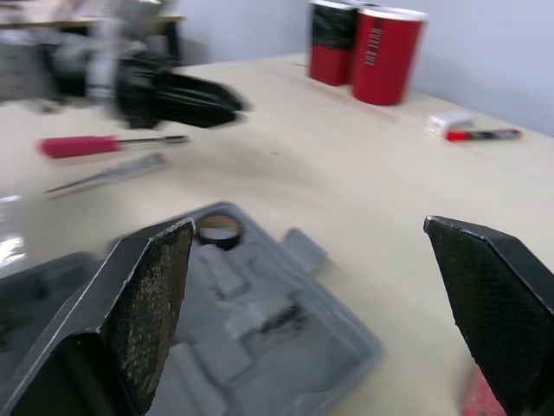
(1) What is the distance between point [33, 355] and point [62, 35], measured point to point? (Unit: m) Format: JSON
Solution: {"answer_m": 0.311}
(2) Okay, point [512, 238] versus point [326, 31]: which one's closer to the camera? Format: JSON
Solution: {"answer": "point [512, 238]"}
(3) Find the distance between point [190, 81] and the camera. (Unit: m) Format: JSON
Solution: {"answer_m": 0.305}
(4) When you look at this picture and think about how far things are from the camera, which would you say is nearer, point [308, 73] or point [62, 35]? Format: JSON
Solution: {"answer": "point [62, 35]"}
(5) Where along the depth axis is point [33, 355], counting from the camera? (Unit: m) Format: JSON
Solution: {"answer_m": 0.052}
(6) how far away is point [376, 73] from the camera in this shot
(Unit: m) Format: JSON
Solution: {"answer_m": 0.565}
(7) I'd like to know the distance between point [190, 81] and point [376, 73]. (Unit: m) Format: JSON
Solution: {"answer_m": 0.373}
